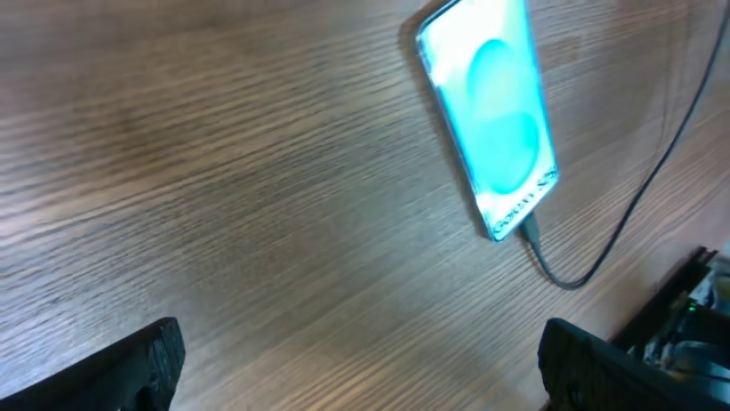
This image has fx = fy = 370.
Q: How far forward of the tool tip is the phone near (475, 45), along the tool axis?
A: Along the tool axis, the phone near (475, 45) sits beyond the tool tip by 4.9 inches.
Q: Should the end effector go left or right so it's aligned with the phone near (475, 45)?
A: For alignment with the phone near (475, 45), the direction of travel is right.
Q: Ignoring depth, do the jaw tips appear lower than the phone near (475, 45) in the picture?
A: Yes.
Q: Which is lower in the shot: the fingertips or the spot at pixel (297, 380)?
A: In the shot, the spot at pixel (297, 380) appears lower than the fingertips.
